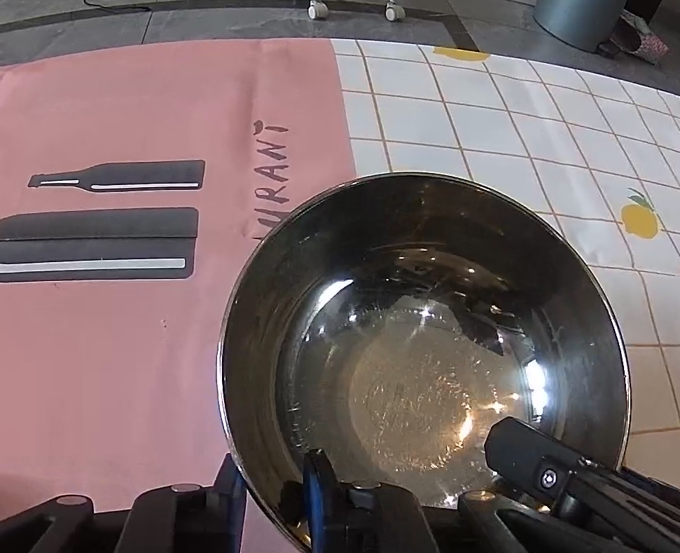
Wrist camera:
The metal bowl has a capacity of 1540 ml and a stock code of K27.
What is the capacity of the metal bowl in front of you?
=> The metal bowl has a capacity of 1540 ml.
depth of the pink mat seen at (82,328)
=> Estimated at 21.5 cm.
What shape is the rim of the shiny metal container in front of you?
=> Round
depth of the bowl seen at (426,356)
=> It's roughly 18.9 cm from the lens.
Is point (36,317) more distant from the camera than 50 cm?
=> nope
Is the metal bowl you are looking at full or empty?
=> Empty
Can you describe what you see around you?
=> A shiny metal bowl sits in front of my black gripper, resting across a pink surface and a white checked cloth with lemons on it. The pink surface has dark bottle-like and blocky shapes printed on it, along with some handwriting. Beyond the table there is a grey floor with a bin and a pair of casters.
